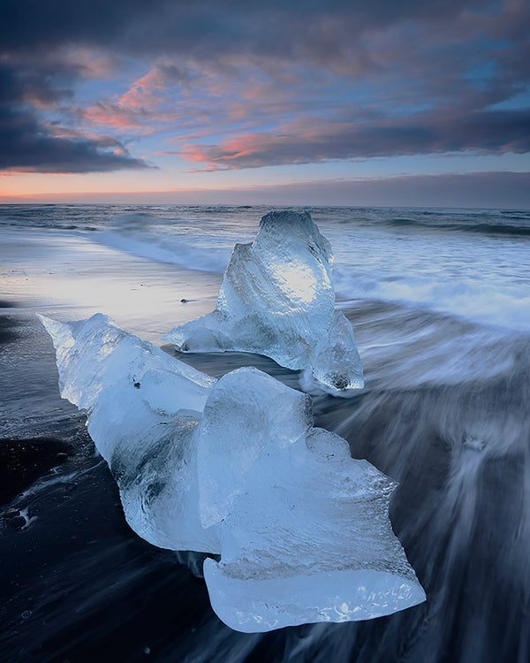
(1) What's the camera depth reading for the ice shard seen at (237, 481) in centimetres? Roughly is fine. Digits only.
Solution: 91
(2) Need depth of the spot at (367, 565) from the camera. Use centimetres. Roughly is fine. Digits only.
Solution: 84
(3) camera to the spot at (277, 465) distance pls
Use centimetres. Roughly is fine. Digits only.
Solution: 99
